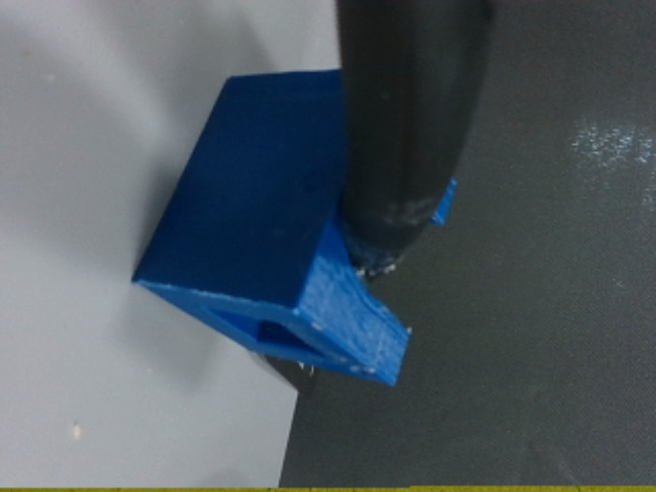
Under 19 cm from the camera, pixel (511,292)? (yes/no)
no

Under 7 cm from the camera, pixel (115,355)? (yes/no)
no

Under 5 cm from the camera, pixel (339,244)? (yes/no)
no

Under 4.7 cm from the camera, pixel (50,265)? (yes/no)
no

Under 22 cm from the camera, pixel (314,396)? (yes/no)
no

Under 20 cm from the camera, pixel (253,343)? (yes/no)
yes

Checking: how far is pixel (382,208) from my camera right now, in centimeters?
8.5

